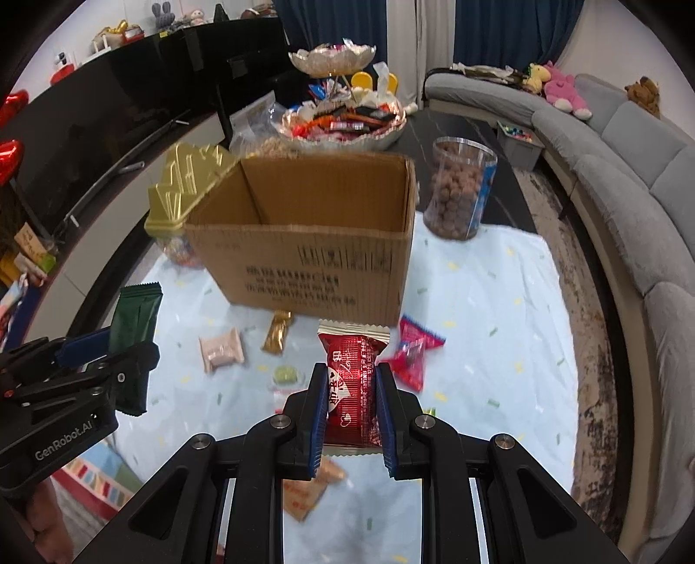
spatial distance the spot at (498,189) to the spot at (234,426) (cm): 65.0
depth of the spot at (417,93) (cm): 184.6
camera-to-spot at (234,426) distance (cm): 26.6
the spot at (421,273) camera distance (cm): 37.0
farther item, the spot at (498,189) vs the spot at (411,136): spot at (411,136)
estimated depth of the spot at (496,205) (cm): 46.3
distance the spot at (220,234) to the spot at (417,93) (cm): 251.7
